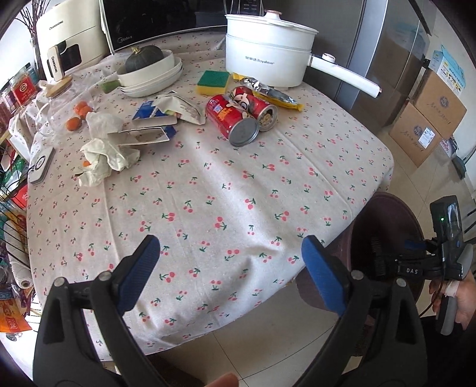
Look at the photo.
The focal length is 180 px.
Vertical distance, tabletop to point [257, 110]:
4.9 centimetres
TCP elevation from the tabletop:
7.7 centimetres
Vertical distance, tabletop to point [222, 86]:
2.9 centimetres
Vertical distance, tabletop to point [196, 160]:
0.0 centimetres
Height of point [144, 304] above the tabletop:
0.0 centimetres
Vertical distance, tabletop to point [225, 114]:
5.3 centimetres
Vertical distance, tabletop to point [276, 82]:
2.2 centimetres
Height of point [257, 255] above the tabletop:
1.7 centimetres
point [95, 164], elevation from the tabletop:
4.5 centimetres
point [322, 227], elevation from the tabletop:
1.7 centimetres
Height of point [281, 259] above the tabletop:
1.6 centimetres
